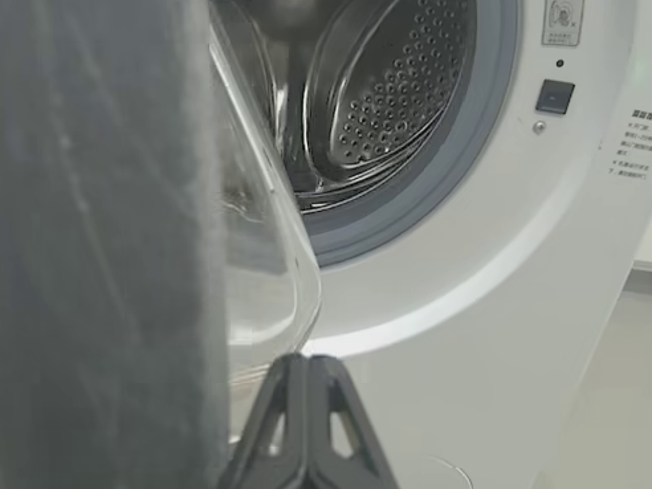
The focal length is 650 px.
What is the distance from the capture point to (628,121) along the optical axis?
462 millimetres

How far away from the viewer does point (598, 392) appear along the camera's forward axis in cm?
96.3

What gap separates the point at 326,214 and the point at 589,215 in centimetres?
19.6

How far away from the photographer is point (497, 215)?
511mm

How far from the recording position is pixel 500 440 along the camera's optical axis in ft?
1.924

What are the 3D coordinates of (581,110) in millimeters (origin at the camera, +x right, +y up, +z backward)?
(177, 92, -472)

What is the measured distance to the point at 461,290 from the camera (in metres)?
0.532

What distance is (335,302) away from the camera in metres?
0.545

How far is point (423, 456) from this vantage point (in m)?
0.597

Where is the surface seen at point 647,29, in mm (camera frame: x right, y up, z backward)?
(204, 136, -434)

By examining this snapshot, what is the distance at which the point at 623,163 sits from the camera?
0.475 meters

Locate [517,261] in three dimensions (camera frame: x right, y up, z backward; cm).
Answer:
(14.7, -1.4, -51.1)

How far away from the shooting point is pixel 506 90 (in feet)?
1.552

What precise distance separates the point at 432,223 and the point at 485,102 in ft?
0.321

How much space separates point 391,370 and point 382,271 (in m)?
0.087
